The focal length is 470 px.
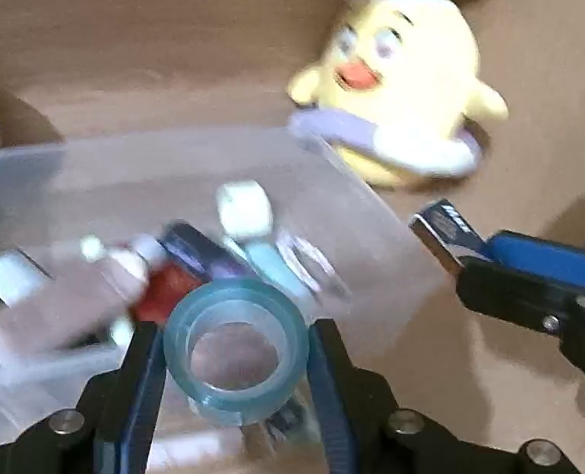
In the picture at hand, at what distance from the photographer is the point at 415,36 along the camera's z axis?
340mm

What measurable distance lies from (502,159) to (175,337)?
0.39 metres

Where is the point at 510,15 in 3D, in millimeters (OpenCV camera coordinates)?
(204, -196, 358)

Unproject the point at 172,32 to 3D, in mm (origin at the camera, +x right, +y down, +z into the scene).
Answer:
(-100, -176, 365)

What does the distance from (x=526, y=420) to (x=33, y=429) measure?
0.28 metres

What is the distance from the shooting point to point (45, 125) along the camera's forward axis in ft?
1.16

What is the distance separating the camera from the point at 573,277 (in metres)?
0.16

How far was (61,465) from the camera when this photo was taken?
0.07m

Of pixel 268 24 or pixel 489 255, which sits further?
pixel 268 24

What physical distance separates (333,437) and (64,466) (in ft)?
0.17

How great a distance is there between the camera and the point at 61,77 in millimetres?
336

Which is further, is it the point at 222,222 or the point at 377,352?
the point at 222,222

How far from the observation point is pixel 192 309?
12.3 centimetres

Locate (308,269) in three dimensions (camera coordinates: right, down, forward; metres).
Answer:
(0.011, 0.022, 0.316)

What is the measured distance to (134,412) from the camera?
0.08m

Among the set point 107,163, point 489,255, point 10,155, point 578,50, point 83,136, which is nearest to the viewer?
point 489,255

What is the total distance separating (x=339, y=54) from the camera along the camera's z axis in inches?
15.09

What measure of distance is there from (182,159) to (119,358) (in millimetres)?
172

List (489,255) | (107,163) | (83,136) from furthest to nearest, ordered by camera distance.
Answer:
(83,136)
(107,163)
(489,255)

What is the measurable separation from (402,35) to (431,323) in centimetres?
22.1

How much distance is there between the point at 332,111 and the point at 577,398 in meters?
0.29

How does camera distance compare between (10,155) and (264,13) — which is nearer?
(10,155)

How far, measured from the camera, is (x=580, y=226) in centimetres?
35.0
